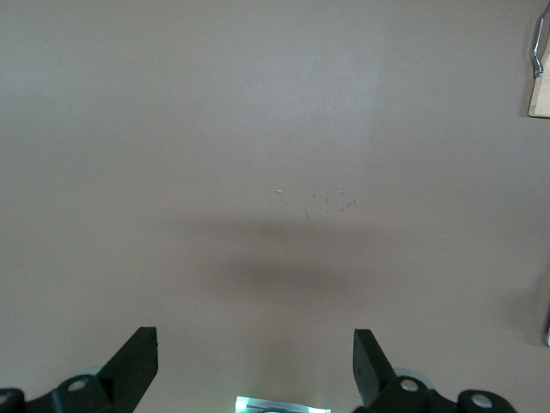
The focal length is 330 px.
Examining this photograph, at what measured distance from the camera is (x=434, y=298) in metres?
0.614

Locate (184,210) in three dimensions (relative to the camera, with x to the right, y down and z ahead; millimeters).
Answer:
(-172, 0, 613)

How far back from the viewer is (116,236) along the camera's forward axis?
63.2cm

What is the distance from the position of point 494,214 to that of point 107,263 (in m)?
0.719

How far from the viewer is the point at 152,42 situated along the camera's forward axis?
22.06 inches

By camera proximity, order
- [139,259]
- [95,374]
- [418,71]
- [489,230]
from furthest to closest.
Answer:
[139,259] > [489,230] > [418,71] > [95,374]

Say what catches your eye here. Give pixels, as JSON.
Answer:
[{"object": "board", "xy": [541, 97]}]

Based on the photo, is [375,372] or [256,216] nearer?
[375,372]

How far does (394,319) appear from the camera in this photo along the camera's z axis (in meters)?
0.626

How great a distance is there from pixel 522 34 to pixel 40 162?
0.851 m

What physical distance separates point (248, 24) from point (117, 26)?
22.4 centimetres

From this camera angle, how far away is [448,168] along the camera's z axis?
568 mm

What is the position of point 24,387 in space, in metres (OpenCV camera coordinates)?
(-0.544, 0.381, 0.712)

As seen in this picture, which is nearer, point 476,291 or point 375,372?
point 375,372

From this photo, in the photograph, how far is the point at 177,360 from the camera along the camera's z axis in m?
0.674

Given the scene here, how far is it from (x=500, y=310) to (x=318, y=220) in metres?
0.377

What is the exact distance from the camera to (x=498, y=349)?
0.624m

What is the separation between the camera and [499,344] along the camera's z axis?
0.622 metres
